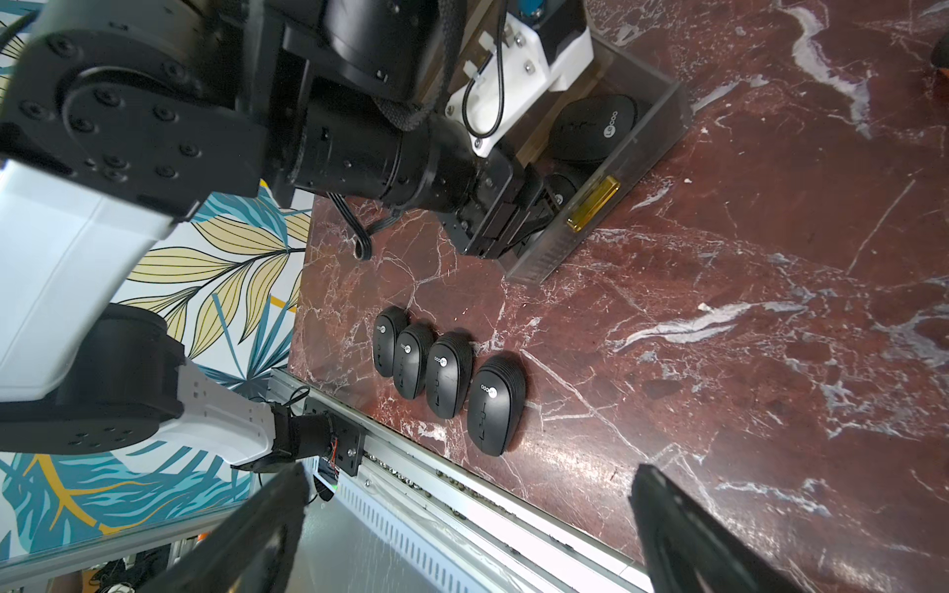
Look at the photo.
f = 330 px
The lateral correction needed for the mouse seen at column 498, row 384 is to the right.
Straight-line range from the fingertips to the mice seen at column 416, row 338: 14 inches.
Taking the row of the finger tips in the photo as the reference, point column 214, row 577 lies below it.
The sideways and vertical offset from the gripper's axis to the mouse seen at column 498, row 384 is 1 inch right and 6 inches down.
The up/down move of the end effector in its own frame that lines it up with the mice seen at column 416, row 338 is 6 inches down.
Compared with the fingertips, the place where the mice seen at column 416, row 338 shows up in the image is higher.
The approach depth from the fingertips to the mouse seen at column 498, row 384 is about 8 inches.
